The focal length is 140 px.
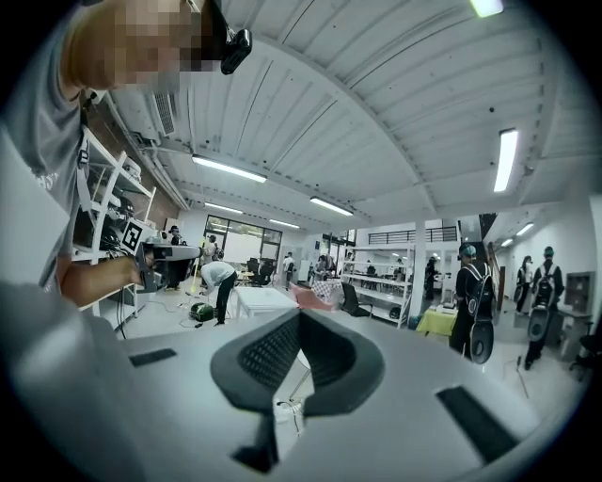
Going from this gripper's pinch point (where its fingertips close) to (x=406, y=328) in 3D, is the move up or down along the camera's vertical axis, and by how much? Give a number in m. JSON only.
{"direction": "down", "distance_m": 1.786}

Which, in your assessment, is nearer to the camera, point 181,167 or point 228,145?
point 228,145

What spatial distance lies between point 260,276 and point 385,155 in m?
4.35

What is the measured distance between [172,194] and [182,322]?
3.37 m

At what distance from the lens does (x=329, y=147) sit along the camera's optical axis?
5.526 ft

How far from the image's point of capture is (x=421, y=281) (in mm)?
2562

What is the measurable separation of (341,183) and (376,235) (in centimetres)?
421.3

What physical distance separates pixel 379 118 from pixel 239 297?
8.124ft

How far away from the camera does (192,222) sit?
14.036 feet

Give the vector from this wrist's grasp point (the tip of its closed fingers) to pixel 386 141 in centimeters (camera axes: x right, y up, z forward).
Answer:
(91.9, 112.3, 109.6)

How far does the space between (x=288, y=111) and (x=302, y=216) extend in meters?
3.63

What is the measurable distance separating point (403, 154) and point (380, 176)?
0.76 m

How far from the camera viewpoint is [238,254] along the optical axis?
4.73m

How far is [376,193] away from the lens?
2.63 metres

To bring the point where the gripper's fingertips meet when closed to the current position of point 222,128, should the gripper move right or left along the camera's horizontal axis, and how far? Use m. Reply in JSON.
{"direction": "left", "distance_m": 1.015}

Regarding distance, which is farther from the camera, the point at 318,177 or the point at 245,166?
the point at 318,177

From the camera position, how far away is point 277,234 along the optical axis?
5.09 m

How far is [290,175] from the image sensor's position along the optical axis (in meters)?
2.51

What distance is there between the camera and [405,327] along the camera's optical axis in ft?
7.84

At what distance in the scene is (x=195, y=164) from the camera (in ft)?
7.44

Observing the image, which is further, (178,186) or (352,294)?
(178,186)

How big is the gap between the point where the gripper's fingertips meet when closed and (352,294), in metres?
2.56

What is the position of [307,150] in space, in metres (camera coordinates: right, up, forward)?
(0.091, 1.290, 1.801)

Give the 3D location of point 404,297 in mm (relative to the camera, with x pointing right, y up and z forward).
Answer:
(2150, -1136, 2452)

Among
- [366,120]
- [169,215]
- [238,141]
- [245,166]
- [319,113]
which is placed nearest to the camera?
[366,120]

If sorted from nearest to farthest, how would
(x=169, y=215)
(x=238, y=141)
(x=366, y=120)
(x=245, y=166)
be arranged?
(x=366, y=120)
(x=238, y=141)
(x=245, y=166)
(x=169, y=215)

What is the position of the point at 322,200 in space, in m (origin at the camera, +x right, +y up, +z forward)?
(0.409, 0.779, 2.633)
